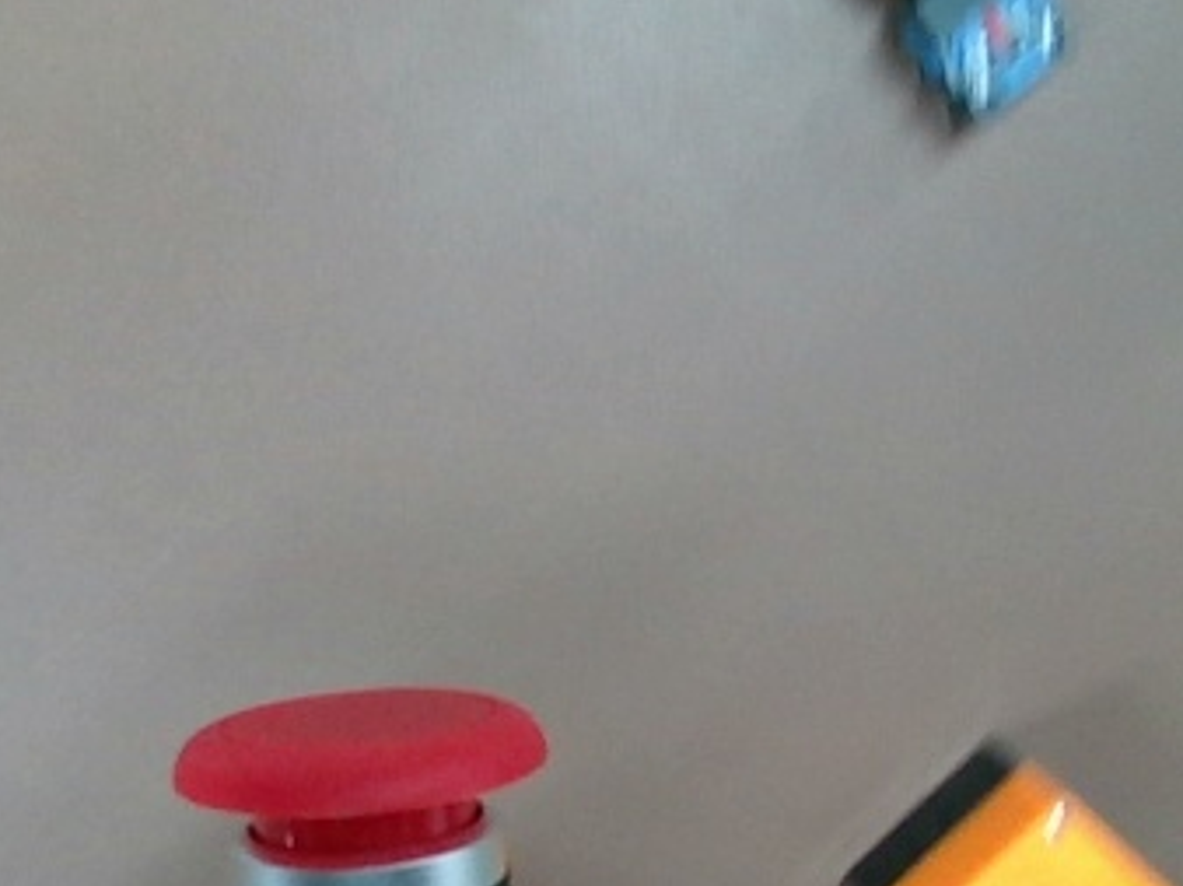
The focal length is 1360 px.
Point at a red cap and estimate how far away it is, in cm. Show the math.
Position in the image: (362, 779)
Opposite edges: (180, 794), (539, 761)
Size in the image = √((539 − 180)² + (794 − 761)²) = 361 px
Actual size ≈ 4.0 cm
Distance = focal length × actual size / size in the image = 1360 × 4.0 / 361 = 15.1 cm
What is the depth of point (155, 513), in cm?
45.0
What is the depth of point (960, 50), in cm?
38.6
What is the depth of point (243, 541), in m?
0.452
